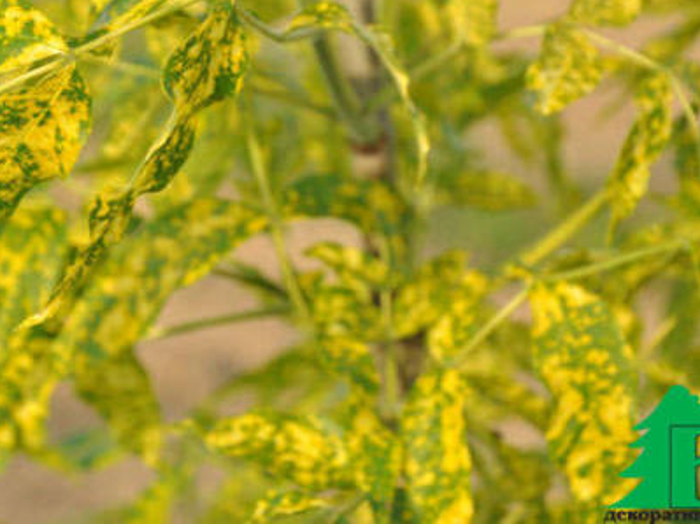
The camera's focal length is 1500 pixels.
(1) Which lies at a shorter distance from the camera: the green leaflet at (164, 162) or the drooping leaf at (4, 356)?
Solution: the green leaflet
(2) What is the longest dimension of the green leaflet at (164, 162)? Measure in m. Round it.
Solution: 0.09 meters
